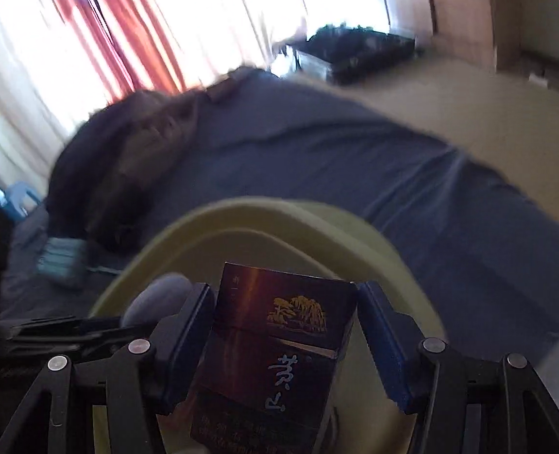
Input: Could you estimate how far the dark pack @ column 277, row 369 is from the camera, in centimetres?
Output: 9.4 cm
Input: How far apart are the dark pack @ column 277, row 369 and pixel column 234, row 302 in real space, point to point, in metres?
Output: 0.029 m
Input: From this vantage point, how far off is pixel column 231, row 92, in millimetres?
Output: 449 mm
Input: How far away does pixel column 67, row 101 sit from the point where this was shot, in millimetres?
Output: 1226 mm
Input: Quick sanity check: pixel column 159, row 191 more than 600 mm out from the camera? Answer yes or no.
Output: No
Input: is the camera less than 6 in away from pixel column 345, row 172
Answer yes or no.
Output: No
